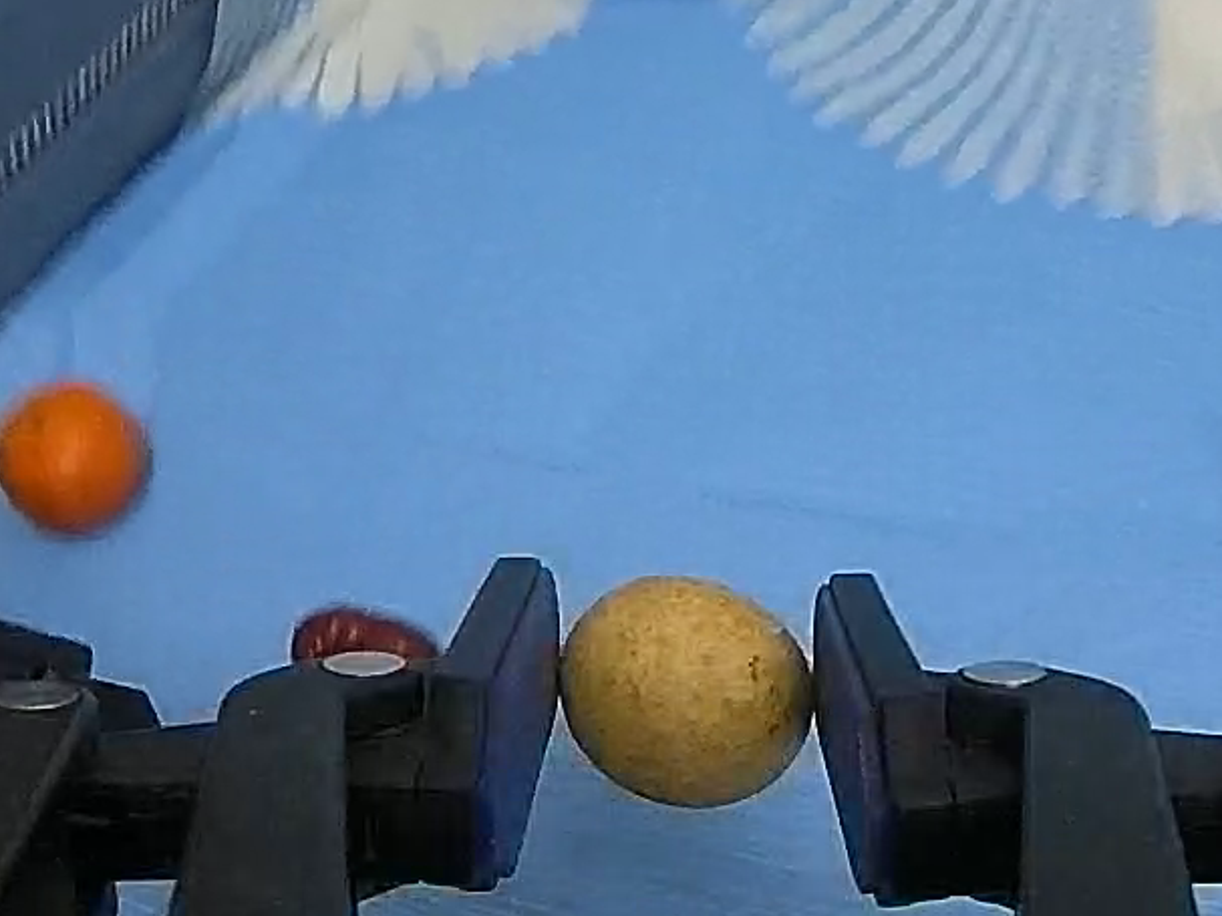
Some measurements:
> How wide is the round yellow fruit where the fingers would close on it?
2.3 cm
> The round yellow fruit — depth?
12.9 cm
